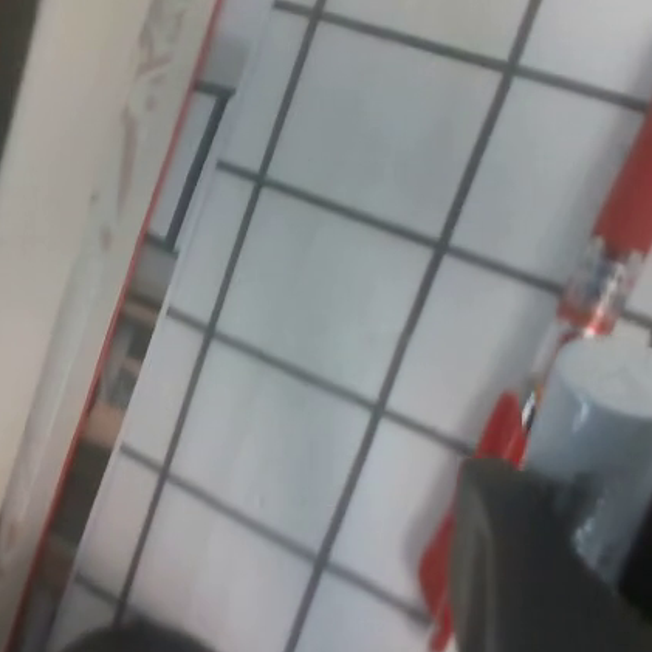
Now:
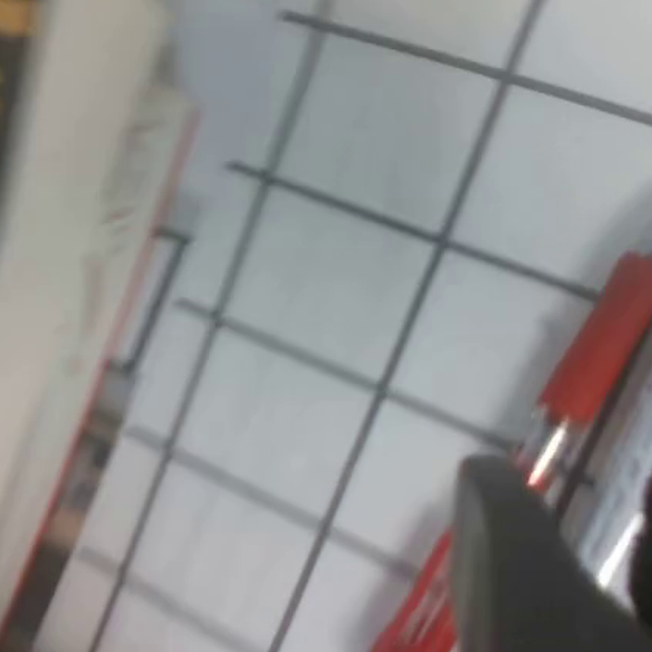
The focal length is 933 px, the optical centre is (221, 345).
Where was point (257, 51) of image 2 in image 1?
out of view
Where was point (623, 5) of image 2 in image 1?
out of view
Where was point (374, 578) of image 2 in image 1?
[435, 462]
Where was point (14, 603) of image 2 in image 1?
[55, 504]
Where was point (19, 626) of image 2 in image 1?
[61, 528]
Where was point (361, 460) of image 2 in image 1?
[417, 335]
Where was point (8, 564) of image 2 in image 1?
[44, 464]
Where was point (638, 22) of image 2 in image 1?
out of view
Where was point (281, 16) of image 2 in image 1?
out of view
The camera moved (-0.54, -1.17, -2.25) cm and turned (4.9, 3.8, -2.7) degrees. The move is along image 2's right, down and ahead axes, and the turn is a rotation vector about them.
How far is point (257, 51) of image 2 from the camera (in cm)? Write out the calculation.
Same point in image 1: out of view, so can't triangulate
Estimated depth ≈ 25.2 cm
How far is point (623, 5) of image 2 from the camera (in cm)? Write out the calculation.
Same point in image 1: out of view, so can't triangulate
Estimated depth ≈ 21.7 cm
